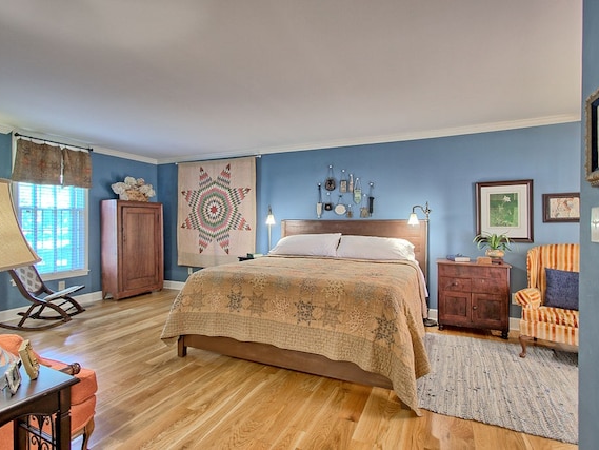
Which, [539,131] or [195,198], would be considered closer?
[539,131]

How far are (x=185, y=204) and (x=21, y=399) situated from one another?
5090mm

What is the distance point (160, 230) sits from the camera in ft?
18.4

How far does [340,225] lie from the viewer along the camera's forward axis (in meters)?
4.56

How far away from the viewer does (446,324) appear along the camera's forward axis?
3.60m

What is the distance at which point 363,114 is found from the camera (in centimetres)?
347

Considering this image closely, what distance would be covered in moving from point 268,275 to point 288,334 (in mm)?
514

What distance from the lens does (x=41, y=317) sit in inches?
155

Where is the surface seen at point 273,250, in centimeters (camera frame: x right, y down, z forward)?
(-36, 35, 443)

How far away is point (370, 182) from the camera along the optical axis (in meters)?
4.44

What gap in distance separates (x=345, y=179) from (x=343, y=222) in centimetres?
61

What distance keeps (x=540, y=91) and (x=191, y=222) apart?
202 inches

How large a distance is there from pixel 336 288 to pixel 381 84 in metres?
1.74

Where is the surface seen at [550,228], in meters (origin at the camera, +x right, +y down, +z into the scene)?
(2.81, 0.04, 3.57)

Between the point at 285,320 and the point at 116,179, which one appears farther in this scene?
the point at 116,179

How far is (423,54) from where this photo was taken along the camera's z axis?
2.23 m

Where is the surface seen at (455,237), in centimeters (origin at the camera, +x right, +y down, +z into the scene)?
(195, 16, 400)

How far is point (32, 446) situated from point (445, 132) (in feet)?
14.8

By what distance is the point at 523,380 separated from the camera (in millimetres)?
2429

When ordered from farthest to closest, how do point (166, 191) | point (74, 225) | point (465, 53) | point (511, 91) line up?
point (166, 191) → point (74, 225) → point (511, 91) → point (465, 53)

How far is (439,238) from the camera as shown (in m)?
4.08

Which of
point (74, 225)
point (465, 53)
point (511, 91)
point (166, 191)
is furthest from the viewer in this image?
point (166, 191)

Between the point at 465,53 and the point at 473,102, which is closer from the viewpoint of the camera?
the point at 465,53
